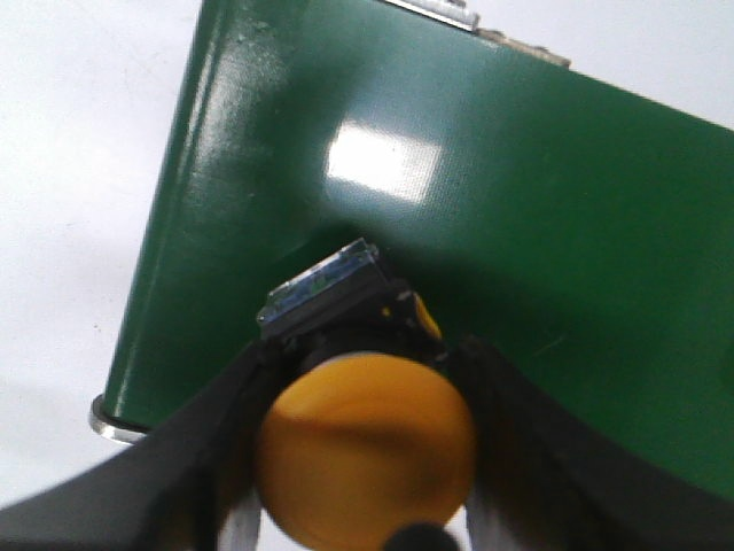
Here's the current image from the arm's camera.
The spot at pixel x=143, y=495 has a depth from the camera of 6.5 centimetres.
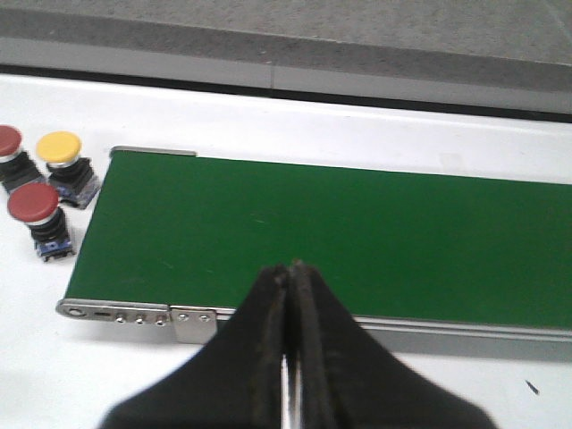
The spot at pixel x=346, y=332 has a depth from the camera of 8.3 centimetres.
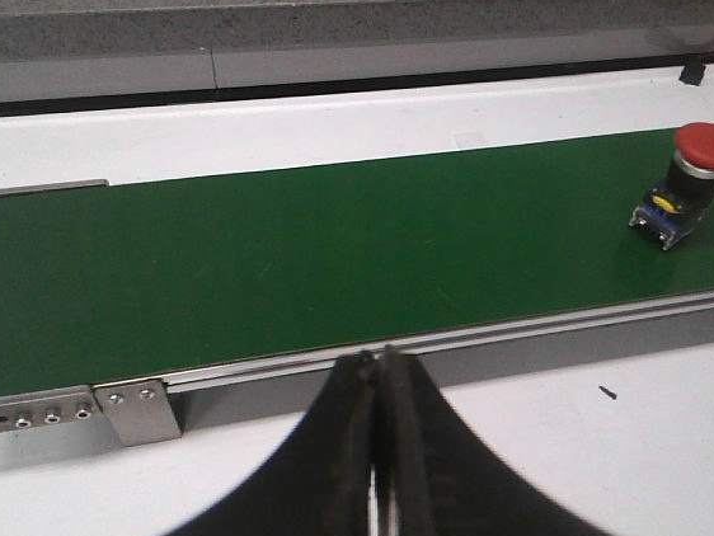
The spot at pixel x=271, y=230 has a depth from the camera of 39.8 centimetres.
